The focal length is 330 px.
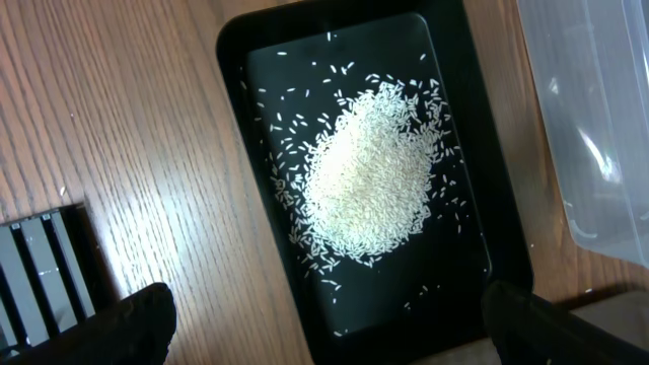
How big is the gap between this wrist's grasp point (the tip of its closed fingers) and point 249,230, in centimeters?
18.4

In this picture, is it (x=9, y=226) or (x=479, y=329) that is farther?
(x=479, y=329)

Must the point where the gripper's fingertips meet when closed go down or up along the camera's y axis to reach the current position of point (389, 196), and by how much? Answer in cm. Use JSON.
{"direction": "up", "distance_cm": 2.3}

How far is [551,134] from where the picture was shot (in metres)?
0.30

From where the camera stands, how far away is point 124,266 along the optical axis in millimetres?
254

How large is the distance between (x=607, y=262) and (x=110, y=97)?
1.538 feet

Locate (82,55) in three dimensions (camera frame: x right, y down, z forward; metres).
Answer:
(-0.184, -0.096, 0.245)

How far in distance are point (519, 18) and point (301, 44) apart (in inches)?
7.98

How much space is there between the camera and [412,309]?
0.29m

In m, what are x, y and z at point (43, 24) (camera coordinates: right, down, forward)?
(-0.210, -0.117, 0.241)

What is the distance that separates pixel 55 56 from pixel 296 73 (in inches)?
7.06

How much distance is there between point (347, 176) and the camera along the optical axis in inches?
10.80

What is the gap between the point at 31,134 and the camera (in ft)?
0.79

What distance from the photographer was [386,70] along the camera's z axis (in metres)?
0.28

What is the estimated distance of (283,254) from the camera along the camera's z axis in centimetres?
25.6

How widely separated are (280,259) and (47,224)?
17.0cm

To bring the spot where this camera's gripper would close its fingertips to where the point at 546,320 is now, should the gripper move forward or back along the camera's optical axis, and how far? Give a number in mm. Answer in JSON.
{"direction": "back", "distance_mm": 24}

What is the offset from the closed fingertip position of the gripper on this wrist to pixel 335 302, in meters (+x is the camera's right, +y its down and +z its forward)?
(0.007, 0.067, 0.182)

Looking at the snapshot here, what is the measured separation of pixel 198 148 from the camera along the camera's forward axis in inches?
10.22

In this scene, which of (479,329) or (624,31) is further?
(479,329)

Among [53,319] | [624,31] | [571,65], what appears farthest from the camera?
[571,65]

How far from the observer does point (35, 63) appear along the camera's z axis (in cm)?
24.1

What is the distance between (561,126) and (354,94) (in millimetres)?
185

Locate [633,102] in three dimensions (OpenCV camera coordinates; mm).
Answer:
(208, -55, 222)

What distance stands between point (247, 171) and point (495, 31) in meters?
0.25

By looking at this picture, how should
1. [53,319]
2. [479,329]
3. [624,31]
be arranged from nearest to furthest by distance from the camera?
[624,31] < [53,319] < [479,329]

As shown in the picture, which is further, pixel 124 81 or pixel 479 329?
pixel 479 329
